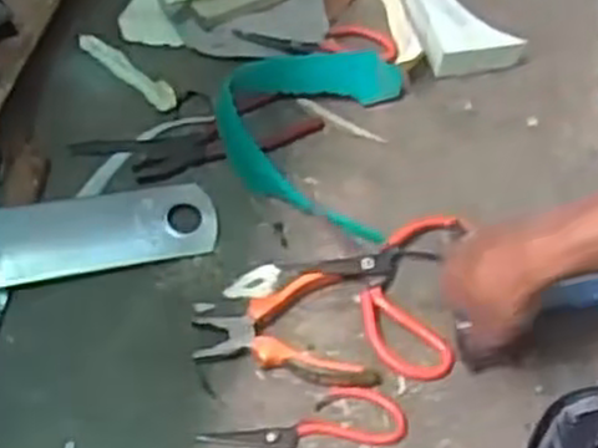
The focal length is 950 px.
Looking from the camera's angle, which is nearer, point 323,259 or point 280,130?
point 323,259

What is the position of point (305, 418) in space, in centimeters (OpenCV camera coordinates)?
(0.6, 16.1, 78.0)

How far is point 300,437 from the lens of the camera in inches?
30.50

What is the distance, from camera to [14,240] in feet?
2.76

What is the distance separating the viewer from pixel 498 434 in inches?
31.04

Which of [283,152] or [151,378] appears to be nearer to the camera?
[151,378]

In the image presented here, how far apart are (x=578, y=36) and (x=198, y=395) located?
0.61 meters

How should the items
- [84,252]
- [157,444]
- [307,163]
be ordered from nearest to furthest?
1. [157,444]
2. [84,252]
3. [307,163]

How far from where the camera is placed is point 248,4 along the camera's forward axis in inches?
41.15

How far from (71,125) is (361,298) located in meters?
0.34

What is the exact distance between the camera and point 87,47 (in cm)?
100.0

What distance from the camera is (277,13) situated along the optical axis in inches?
41.61

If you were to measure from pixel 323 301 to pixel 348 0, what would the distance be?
414 millimetres

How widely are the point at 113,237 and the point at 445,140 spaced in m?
0.35

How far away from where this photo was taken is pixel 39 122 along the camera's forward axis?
3.019 ft

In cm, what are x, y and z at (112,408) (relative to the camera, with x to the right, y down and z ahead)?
(-15.4, 15.3, 78.2)

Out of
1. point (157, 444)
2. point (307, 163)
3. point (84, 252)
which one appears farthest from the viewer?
point (307, 163)

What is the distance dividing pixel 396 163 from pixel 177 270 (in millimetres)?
249

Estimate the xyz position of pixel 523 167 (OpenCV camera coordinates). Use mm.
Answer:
(225, -57, 956)

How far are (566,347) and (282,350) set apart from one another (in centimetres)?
25.1

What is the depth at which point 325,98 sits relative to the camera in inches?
39.19

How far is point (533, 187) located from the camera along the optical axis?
3.079 feet

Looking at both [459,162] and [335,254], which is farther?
[459,162]
